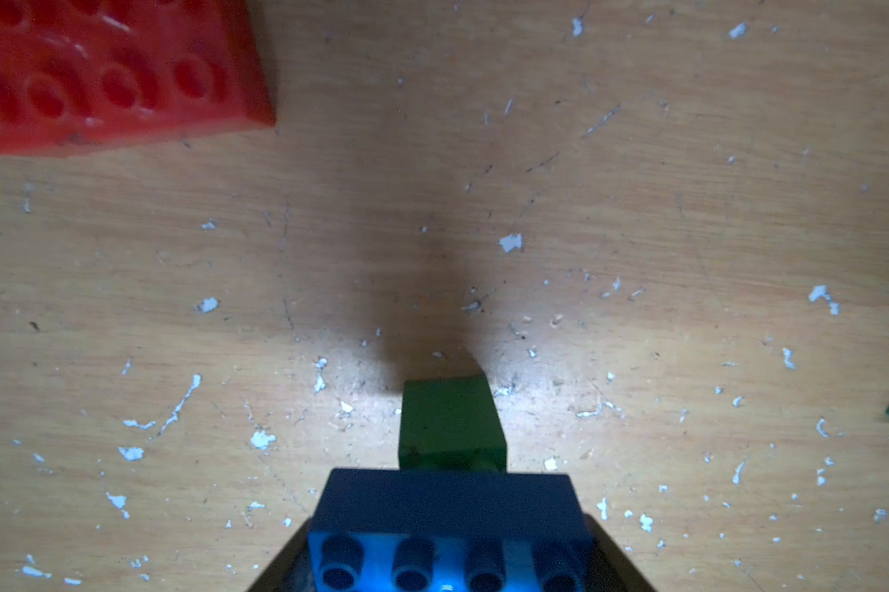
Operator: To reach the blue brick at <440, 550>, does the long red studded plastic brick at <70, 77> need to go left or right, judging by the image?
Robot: Right.
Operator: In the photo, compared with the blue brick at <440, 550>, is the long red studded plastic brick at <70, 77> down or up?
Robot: Up.
